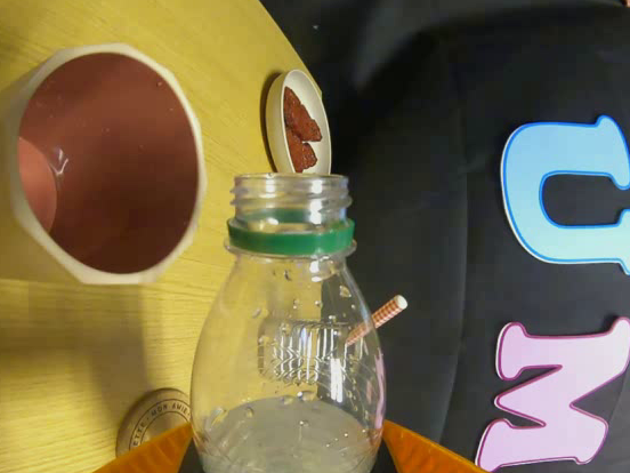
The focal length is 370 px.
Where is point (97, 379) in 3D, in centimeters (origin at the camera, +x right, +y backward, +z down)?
(-13.7, -19.1, 10.1)

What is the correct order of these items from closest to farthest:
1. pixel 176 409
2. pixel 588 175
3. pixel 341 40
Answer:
pixel 176 409
pixel 588 175
pixel 341 40

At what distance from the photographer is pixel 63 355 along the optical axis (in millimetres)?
171

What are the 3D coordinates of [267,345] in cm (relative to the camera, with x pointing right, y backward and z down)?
(-1.2, -8.8, 3.1)

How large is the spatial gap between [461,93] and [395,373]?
0.590 metres

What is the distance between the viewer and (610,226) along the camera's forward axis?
19.57 inches

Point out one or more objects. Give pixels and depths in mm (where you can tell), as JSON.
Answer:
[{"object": "striped straw", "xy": [378, 320]}, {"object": "clear plastic bottle", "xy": [287, 381]}, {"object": "white octagonal cup", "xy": [91, 170]}, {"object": "round coaster", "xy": [152, 419], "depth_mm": 218}, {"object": "small white dish", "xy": [298, 123], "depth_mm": 524}]

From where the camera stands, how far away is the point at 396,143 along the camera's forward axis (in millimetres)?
645

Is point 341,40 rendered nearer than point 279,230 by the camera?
No

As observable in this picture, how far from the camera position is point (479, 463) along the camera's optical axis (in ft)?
1.624

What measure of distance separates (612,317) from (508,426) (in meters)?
0.281

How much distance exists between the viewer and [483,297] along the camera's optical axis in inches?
21.45

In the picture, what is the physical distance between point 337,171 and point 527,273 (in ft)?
1.273

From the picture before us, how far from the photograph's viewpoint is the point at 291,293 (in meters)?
0.091

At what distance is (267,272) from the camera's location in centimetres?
9.2

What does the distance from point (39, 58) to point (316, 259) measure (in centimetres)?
23.9

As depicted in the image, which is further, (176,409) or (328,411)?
(176,409)

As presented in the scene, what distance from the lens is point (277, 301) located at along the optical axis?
9.1 cm
